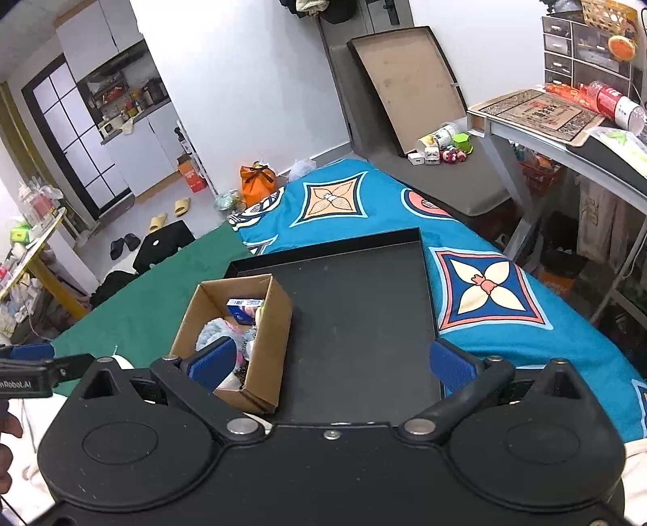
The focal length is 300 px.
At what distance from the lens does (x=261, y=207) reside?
2.702 feet

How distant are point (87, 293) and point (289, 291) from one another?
1.825m

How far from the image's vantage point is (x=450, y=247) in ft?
1.724

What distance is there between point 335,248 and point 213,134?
4.396 feet

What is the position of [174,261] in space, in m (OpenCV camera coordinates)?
(-0.447, -0.013, 0.772)

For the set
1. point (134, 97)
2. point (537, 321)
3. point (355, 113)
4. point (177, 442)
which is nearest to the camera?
point (177, 442)

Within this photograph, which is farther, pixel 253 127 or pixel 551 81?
pixel 253 127

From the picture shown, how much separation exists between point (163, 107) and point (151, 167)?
0.597m

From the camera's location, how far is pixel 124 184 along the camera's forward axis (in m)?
2.684

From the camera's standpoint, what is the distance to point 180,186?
2396mm

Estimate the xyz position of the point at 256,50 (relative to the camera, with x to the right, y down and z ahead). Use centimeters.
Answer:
(-41.4, -117.6, 130.4)

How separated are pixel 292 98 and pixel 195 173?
3.331 ft

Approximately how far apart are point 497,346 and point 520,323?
5.9 centimetres

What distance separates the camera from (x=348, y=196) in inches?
28.99

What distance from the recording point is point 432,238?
55.2cm

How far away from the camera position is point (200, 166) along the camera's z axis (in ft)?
5.794

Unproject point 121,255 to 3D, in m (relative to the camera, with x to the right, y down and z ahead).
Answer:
(-1.608, -0.075, 1.884)

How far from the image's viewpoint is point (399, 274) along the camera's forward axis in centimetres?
52.4

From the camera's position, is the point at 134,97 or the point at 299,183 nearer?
the point at 299,183

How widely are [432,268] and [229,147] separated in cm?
149.5

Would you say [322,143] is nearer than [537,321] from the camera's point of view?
No

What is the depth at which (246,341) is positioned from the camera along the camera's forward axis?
47.1 centimetres

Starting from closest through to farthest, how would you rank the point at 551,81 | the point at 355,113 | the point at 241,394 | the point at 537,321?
the point at 241,394 → the point at 537,321 → the point at 551,81 → the point at 355,113
